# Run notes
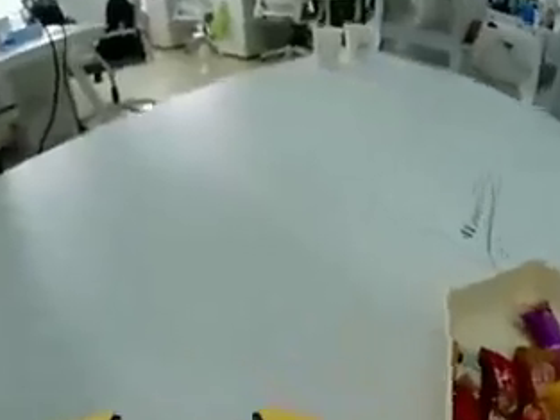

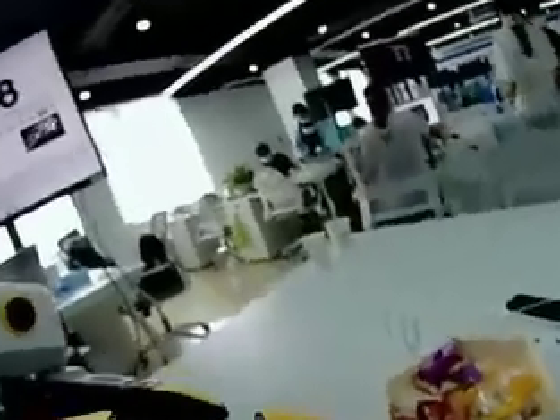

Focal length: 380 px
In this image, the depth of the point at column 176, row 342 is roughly 251.7 cm.
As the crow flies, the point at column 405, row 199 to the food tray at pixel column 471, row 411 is 195.9 cm.
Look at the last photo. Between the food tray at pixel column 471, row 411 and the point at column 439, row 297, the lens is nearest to the food tray at pixel column 471, row 411.
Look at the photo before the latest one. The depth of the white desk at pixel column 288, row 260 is 30.2 cm.
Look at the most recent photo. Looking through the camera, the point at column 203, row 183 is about 584.9 cm away.
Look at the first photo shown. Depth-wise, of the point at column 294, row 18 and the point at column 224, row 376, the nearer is the point at column 224, row 376.
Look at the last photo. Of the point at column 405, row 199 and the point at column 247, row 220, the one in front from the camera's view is the point at column 405, row 199.
